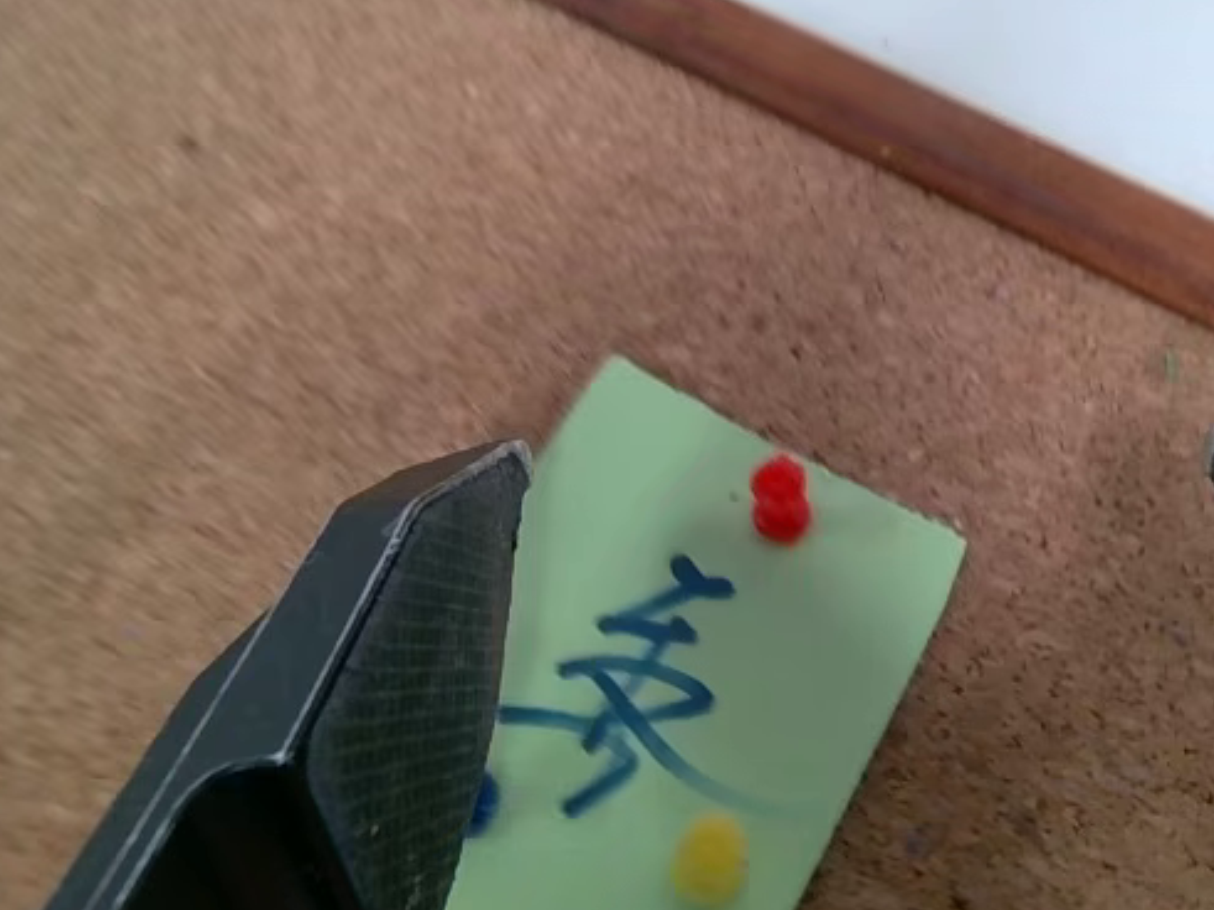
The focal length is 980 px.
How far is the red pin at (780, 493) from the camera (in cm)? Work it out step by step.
Real span: about 1.1 cm
Edge pixels: (776, 453), (785, 544)
Span in pixels = sqrt((785 - 776)^2 + (544 - 453)^2) = 91 px
Depth = focal length * real span / span in pixels = 980 * 1.1 / 91 = 11.8 cm
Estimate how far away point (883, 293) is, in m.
0.14
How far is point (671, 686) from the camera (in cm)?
11.0
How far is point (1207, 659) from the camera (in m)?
0.12
